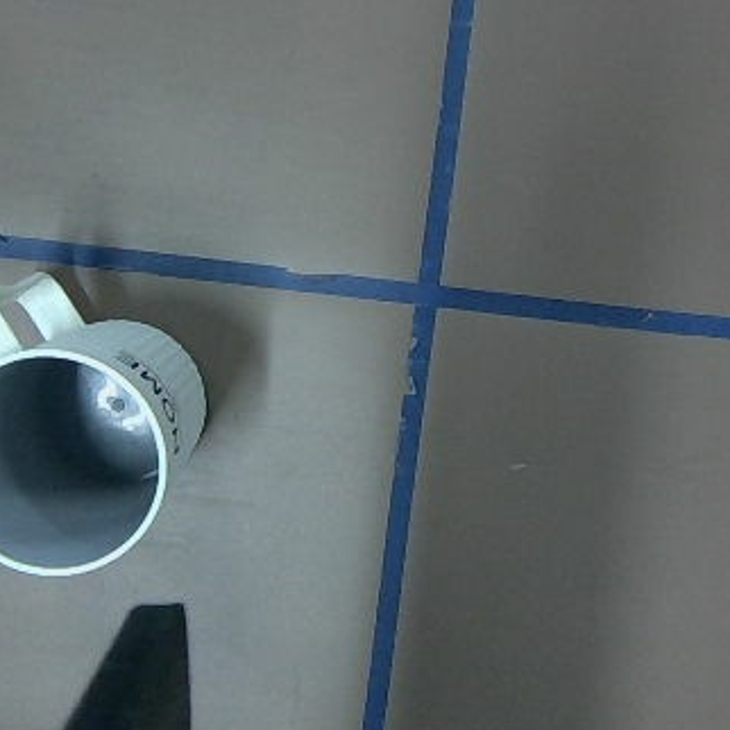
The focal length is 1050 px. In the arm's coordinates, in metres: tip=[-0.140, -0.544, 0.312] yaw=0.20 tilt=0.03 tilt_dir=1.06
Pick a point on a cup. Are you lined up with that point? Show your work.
Cup: pixel (73, 429)
Where the gripper would land: (431, 326)
Error right in the image ≈ -0.160 m
Error up in the image ≈ -0.045 m
Image right, in the arm's axes = (cos(yaw), sin(yaw)) = (cos(0.20), sin(0.20)) = (0.980, 0.199)
Image up, in the arm's axes = (-sin(yaw), cos(yaw)) = (-0.199, 0.980)
Move = error right · image right + error up · image up = -0.160 · (0.980, 0.199) + (-0.045) · (-0.199, 0.980) = (-0.148, -0.076) m
New position = tip + move = (-0.140, -0.544) + (-0.148, -0.076) = (-0.288, -0.620) m
Distance to move = √((-0.148)² + (-0.076)²) = 0.166 m
Lined up (within 0.02 m)? 0.166 ≥ 0.02, so no
